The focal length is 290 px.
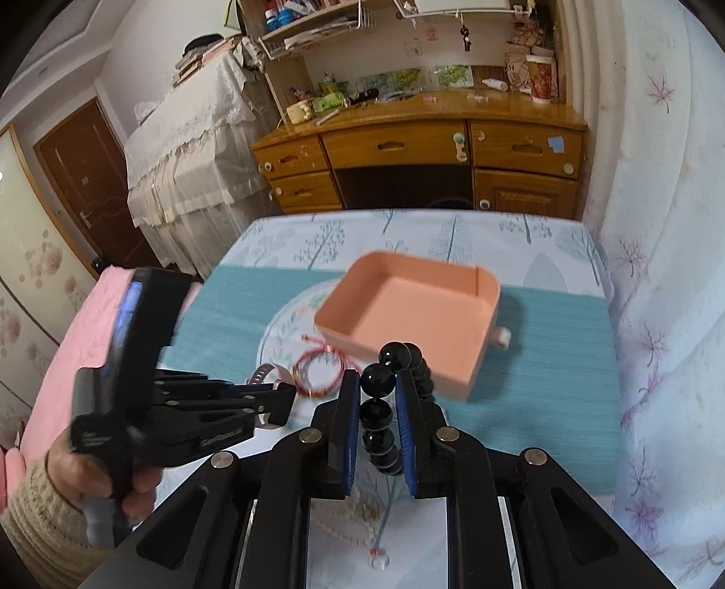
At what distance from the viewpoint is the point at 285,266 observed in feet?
1.559

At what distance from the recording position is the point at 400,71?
1.055 meters

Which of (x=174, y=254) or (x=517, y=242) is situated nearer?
(x=517, y=242)

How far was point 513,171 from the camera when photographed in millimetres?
729

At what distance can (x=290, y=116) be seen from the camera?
1.015 metres

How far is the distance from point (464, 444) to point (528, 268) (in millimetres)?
335

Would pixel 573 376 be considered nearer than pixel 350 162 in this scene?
Yes

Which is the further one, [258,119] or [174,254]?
[174,254]

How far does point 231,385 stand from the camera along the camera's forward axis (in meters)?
0.211

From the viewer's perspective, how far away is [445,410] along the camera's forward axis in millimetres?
251

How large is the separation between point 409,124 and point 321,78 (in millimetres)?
823

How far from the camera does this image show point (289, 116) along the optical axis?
3.331 ft

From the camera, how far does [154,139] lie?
1.248 metres

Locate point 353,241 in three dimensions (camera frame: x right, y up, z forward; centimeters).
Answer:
(-1.5, 8.6, 46.6)

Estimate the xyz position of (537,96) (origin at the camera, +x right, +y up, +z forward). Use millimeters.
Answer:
(569, 676, 661)

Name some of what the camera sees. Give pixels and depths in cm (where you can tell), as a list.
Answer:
- black bead bracelet [380, 410]
- empty peach tray [462, 386]: 22.8 cm

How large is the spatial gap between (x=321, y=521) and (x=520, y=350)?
262 mm

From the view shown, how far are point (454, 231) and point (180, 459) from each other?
0.429 metres
